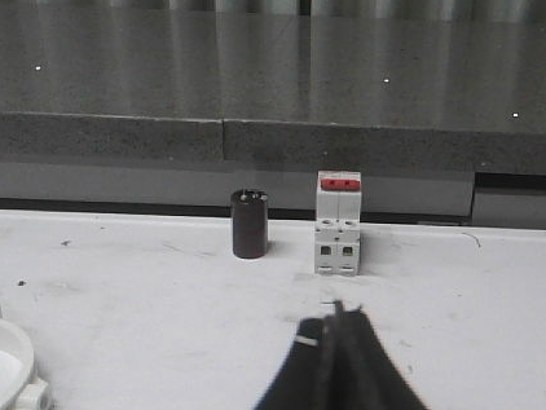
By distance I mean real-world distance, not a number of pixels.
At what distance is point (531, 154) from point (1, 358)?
428 mm

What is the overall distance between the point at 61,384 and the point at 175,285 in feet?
0.392

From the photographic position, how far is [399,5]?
1.111m

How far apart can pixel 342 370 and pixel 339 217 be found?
406mm

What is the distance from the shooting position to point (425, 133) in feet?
1.755

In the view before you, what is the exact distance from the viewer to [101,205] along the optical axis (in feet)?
2.023

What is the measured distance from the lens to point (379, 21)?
3.514 feet

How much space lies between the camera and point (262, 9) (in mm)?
1163

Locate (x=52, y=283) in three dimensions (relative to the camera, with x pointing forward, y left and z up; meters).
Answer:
(0.499, 0.165, -0.059)

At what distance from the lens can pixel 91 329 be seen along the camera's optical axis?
44.7cm

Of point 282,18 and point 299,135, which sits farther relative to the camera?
point 282,18

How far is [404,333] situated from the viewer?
1.417 ft

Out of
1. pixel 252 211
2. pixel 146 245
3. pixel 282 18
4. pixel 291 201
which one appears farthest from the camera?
pixel 282 18

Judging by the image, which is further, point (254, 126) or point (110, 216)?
point (110, 216)

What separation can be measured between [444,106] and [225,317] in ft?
0.969

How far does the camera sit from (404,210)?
0.584m

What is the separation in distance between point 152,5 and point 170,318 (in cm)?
86.7

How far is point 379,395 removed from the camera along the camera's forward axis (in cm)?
8.4

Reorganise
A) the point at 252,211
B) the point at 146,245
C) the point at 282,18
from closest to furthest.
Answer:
the point at 252,211
the point at 146,245
the point at 282,18

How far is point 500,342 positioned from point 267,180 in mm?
254

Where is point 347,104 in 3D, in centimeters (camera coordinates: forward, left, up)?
(60.1, -7.1, 9.6)

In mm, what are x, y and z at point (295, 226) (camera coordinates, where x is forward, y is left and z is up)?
(577, -21, -20)

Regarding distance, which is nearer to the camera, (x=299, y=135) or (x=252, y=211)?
(x=252, y=211)
